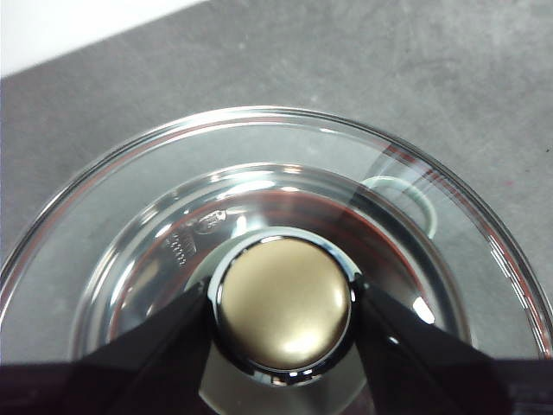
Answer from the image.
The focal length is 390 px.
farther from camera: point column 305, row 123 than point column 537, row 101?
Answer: no
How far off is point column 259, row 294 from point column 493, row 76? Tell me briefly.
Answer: Straight line: 61.8 cm.
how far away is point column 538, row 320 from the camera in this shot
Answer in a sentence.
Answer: It's about 16.4 cm away.
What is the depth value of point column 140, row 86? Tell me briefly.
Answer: Close to 53.2 cm.
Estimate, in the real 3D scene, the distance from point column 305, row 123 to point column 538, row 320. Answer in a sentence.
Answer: They're about 13.4 cm apart.
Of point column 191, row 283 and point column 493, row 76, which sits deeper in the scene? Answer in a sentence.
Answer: Point column 493, row 76 is further away.
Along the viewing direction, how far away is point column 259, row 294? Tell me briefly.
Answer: Depth: 10.8 cm.
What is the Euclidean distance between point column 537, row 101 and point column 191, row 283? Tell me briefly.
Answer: Roughly 60.9 cm in a straight line.
